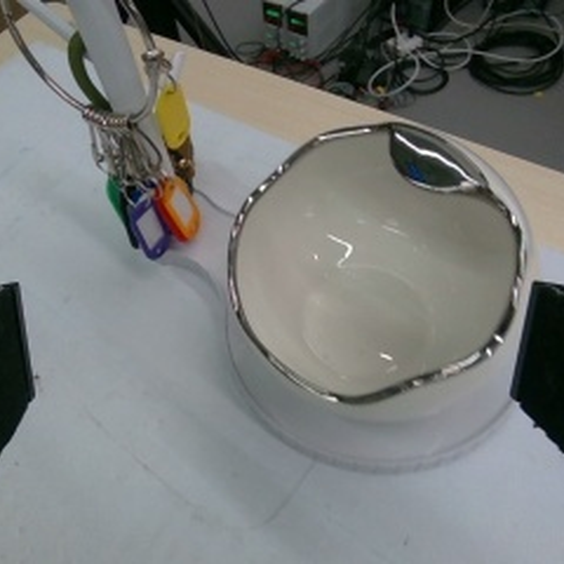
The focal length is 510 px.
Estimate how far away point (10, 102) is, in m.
0.482
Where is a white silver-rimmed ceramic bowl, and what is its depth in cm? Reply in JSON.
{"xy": [377, 292], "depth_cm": 28.5}
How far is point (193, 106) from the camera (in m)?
0.430
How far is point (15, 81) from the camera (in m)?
0.500
